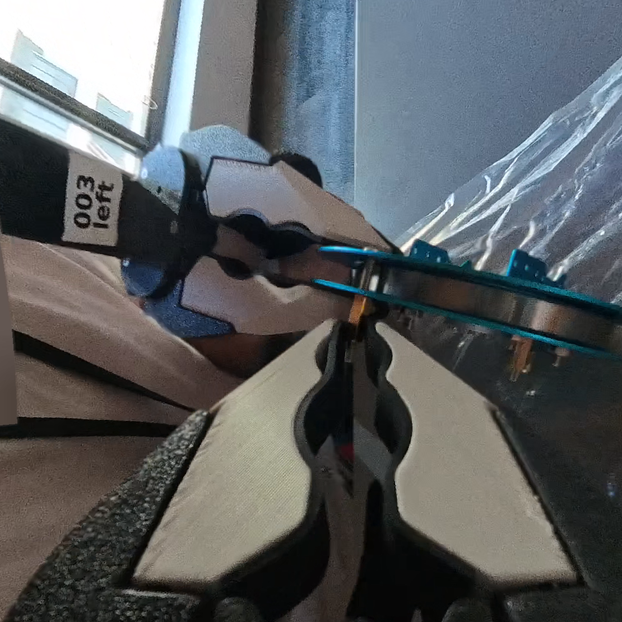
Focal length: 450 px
[request] In this picture, how far from the camera is the spot at pixel x=267, y=19 (inches)?
[reply] Its depth is about 98.4 in.
[request] In this picture, how far from the camera is the spot at pixel x=563, y=499 (inches)?
[reply] Its depth is about 2.6 in.
[request] In this picture, how far from the camera is the spot at pixel x=10, y=588 (inches)?
[reply] Its depth is about 7.5 in.
[request] In this picture, how far from the camera is the spot at pixel x=73, y=226 (inches)?
[reply] Its depth is about 8.8 in.
